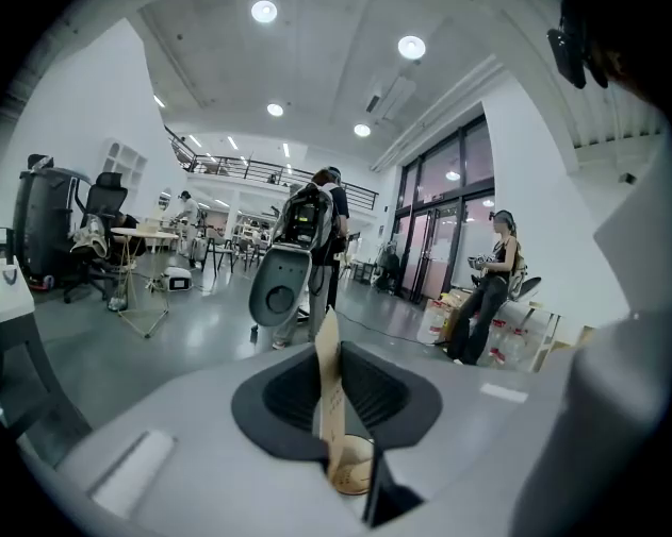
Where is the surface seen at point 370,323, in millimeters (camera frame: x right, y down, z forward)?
(460, 749, 2085)

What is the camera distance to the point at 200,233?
2525 mm

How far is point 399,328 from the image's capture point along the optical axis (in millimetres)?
2111

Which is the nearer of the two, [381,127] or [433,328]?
[433,328]

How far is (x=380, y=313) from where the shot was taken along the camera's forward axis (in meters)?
2.648

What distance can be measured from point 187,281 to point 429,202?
194.36 inches

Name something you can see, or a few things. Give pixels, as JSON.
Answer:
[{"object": "cup", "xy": [355, 477]}, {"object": "toothbrush", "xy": [326, 367]}]

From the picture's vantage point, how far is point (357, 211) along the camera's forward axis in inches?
228.53

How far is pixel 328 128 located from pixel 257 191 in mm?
3326

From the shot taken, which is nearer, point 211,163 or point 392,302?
point 392,302

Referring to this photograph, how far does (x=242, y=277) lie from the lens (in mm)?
2753

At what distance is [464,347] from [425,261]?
2.681 m

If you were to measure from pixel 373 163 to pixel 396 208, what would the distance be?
233.6 cm

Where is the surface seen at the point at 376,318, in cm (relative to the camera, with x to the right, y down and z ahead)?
(61.1, 75.7, 233.3)

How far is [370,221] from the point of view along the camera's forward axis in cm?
595.9

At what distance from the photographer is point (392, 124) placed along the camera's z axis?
12.819ft

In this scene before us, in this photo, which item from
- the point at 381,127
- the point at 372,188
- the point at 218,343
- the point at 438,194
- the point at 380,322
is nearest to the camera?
the point at 218,343

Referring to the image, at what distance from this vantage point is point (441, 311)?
1.656 metres
